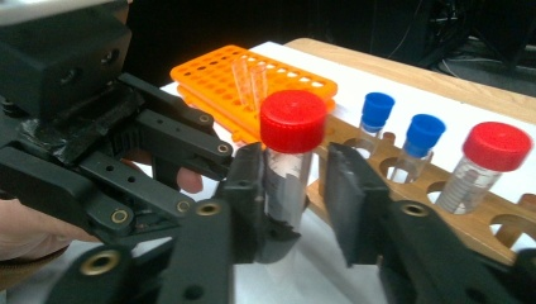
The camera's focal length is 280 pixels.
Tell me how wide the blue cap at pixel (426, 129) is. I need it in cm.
1.4 centimeters
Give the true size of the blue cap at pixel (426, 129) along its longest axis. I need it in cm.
2.2 centimeters
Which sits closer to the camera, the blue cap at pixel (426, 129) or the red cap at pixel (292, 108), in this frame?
the red cap
